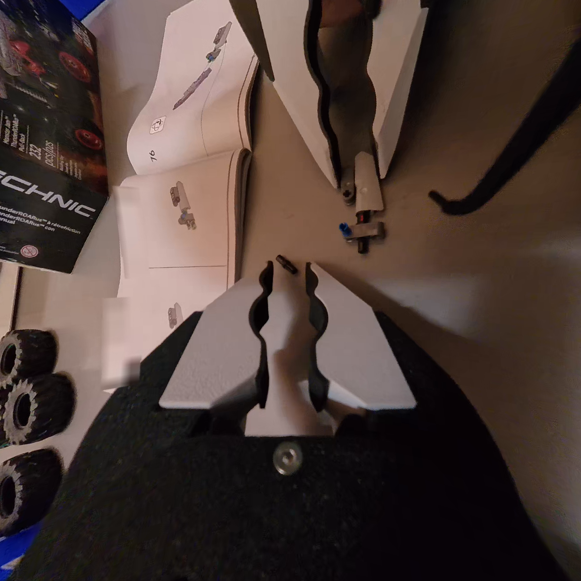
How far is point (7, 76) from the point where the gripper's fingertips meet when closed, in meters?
0.291

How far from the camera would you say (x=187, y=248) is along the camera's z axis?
189 millimetres

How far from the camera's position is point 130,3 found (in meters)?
0.301

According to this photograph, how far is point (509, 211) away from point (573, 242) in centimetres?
2.8

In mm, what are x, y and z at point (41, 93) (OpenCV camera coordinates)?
(-230, -182, 225)

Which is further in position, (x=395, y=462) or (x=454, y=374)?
(x=454, y=374)

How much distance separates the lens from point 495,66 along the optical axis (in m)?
0.132

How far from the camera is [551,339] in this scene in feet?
0.346

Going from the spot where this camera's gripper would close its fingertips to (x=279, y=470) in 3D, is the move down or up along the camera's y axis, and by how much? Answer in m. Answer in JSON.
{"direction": "down", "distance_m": 0.050}

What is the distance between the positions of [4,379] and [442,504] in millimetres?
346

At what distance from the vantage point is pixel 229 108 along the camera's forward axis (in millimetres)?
184

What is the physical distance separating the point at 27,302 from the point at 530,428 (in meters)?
0.444

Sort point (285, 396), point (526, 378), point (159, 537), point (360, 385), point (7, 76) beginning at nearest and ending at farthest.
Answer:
point (159, 537), point (360, 385), point (526, 378), point (285, 396), point (7, 76)

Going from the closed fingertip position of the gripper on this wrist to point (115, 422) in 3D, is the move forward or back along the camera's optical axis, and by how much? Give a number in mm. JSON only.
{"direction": "back", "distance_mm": 93}

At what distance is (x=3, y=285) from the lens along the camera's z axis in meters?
0.303

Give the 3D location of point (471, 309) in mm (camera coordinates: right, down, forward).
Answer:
(88, 9, 119)

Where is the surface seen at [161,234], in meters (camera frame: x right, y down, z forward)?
(-0.106, -0.046, 0.200)

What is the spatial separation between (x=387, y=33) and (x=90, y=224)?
291 mm

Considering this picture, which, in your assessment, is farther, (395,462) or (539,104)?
(539,104)

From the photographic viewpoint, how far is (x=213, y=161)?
0.184m

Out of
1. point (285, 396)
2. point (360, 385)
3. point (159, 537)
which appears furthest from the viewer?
point (285, 396)

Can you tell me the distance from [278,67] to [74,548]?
177 millimetres

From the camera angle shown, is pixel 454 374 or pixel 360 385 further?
pixel 454 374

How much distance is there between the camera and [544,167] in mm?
116

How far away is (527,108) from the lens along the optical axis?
0.403ft

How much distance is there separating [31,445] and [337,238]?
0.342m

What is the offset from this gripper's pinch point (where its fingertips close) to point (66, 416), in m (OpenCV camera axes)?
(-0.198, 0.126, 0.063)
